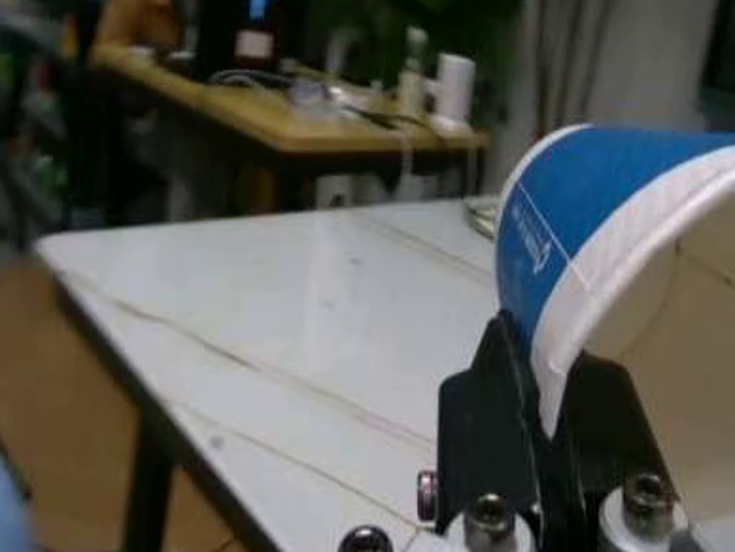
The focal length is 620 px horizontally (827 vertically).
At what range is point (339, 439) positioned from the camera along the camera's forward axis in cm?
45.9

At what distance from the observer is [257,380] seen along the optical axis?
509 millimetres

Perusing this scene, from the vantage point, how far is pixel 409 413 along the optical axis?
1.643 ft

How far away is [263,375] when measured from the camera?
0.52 meters

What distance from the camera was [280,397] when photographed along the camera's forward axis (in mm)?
493

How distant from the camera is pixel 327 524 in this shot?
385 mm

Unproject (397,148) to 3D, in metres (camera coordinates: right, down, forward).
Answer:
(0.083, -0.240, 1.563)

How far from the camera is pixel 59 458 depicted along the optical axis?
1670mm

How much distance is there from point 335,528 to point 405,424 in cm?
11.8

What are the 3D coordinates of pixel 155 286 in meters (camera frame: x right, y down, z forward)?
(-0.201, 0.009, 0.623)

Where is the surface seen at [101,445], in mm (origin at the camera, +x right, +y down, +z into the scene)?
(-717, 349, 1741)

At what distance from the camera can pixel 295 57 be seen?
188.7 cm

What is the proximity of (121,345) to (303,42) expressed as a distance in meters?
1.47

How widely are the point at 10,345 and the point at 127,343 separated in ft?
5.86

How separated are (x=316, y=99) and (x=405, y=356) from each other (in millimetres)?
1228

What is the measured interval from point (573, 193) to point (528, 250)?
1.4 cm

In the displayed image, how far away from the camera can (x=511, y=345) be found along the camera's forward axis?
0.13 m
